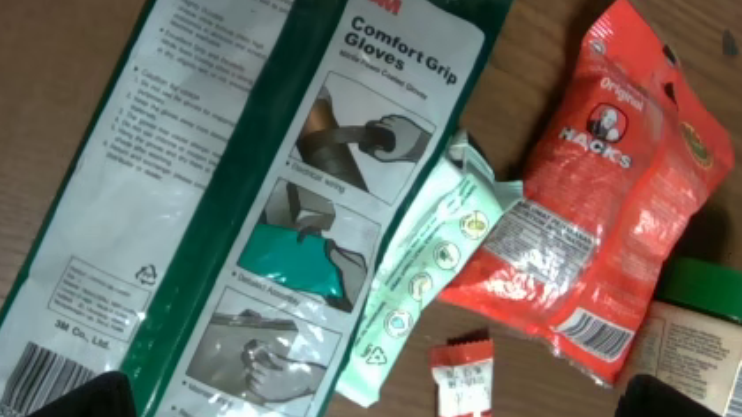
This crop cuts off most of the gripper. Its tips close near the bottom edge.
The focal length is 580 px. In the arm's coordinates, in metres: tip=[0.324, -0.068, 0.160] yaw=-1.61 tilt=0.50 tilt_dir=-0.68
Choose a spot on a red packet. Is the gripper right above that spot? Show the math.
Red packet: pixel (460, 361)
Where the gripper would land: (259, 268)
Gap right in the image ≈ 0.101 m
Gap up in the image ≈ -0.056 m
Image right, in the arm's axes = (cos(yaw), sin(yaw)) = (cos(-1.61), sin(-1.61)) = (-0.039, -0.999)
Image up, in the arm's axes = (-sin(yaw), cos(yaw)) = (0.999, -0.039)
Move = gap right × image right + gap up × image up = 0.101 × (-0.039, -0.999) + (-0.056) × (0.999, -0.039) = (-0.060, -0.099) m
New position = tip + move = (0.324, -0.068) + (-0.060, -0.099) = (0.264, -0.167) m
Distance to move = √((-0.060)² + (-0.099)²) = 0.116 m
Lined up (within 0.02 m)? 0.116 ≥ 0.02, so no
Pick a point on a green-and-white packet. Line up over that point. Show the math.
Green-and-white packet: pixel (460, 204)
Where the gripper would land: (259, 268)
Gap right in the image ≈ 0.089 m
Gap up in the image ≈ 0.024 m
Image right, in the arm's axes = (cos(yaw), sin(yaw)) = (cos(-1.61), sin(-1.61)) = (-0.039, -0.999)
Image up, in the arm's axes = (-sin(yaw), cos(yaw)) = (0.999, -0.039)
Move = gap right × image right + gap up × image up = 0.089 × (-0.039, -0.999) + 0.024 × (0.999, -0.039) = (0.021, -0.090) m
New position = tip + move = (0.324, -0.068) + (0.021, -0.090) = (0.345, -0.158) m
Distance to move = √(0.021² + (-0.090)²) = 0.092 m
Already lined up (within 0.02 m)? 0.092 ≥ 0.02, so no
